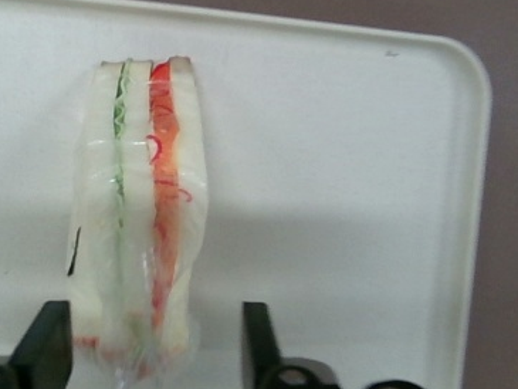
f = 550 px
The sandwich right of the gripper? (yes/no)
No.
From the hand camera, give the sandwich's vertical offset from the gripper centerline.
Up 0.020m.
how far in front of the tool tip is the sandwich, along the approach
0.049m.
